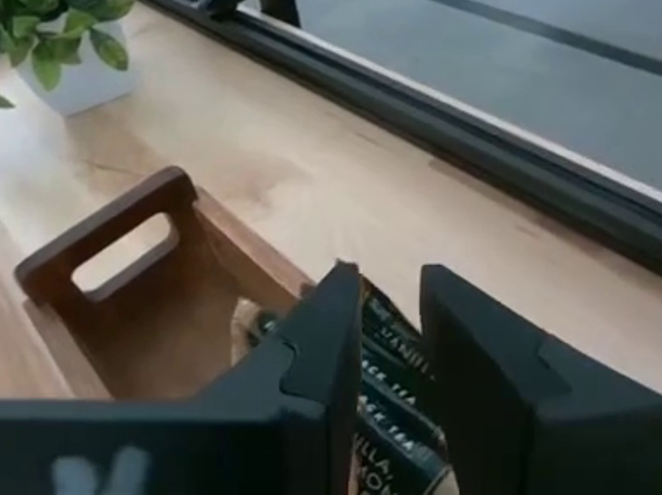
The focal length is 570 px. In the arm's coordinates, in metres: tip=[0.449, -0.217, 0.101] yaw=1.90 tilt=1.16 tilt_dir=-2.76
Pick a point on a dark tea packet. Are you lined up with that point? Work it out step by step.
Dark tea packet: at (385, 390)
Going straight down, the gripper lands at: (398, 392)
Offset right in the image ~ -0.003 m
Offset up in the image ~ 0.000 m
Image right, in the arm's axes = (cos(yaw), sin(yaw)) = (cos(1.90), sin(1.90)) = (-0.323, 0.946)
Image up, in the arm's axes = (-sin(yaw), cos(yaw)) = (-0.946, -0.323)
Move = offset right * image right + offset up * image up = -0.003 * (-0.323, 0.946) + 0.000 * (-0.946, -0.323) = (0.001, -0.003) m
New position = tip + move = (0.449, -0.217) + (0.001, -0.003) = (0.450, -0.220) m
Distance to move = sqrt(0.001**2 + (-0.003)**2) = 0.003 m
Lined up (within 0.02 m)? 0.003 < 0.02, so yes
